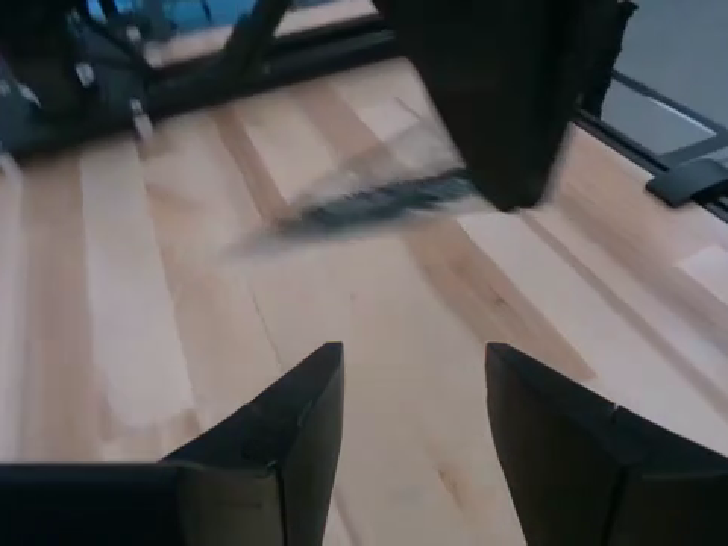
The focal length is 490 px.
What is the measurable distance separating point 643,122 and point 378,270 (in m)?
2.015

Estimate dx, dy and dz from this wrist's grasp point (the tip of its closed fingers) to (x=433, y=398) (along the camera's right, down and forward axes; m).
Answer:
(0.019, 0.038, 0.118)

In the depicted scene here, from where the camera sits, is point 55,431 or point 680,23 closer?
point 55,431

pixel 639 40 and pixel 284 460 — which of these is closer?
pixel 284 460

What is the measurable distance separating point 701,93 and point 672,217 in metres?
2.052

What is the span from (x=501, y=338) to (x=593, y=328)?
0.047m

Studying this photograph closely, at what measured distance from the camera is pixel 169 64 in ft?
1.507

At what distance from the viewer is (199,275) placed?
29.7cm

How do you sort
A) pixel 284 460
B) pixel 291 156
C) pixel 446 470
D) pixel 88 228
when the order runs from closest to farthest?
pixel 284 460 → pixel 446 470 → pixel 88 228 → pixel 291 156

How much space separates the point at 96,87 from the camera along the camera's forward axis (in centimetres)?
41.6

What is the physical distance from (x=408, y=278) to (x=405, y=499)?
0.122 meters

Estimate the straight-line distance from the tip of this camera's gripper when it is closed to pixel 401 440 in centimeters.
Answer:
11.8

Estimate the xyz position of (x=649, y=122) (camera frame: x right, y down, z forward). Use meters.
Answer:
(1.117, -0.589, 1.875)

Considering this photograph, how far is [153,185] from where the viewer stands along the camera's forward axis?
0.367 metres

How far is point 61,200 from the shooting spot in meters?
0.362

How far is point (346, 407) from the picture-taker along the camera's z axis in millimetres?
228

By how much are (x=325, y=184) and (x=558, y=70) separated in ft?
0.823

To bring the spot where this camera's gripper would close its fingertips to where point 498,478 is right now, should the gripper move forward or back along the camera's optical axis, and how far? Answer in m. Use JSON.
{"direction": "forward", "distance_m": 0.090}

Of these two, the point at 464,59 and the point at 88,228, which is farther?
the point at 88,228

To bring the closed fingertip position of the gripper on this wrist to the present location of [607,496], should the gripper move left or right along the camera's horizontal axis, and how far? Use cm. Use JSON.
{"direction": "right", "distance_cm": 1.8}

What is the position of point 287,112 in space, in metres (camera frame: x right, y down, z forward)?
(-0.066, -0.138, 0.426)

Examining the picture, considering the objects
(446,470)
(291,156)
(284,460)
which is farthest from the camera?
(291,156)

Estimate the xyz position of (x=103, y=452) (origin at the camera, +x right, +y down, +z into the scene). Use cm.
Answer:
(-11.7, 8.1, 22.2)

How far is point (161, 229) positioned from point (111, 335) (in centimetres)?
8.8

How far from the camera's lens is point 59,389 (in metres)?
0.249

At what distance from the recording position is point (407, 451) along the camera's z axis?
210mm

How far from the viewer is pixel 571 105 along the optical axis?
0.115m
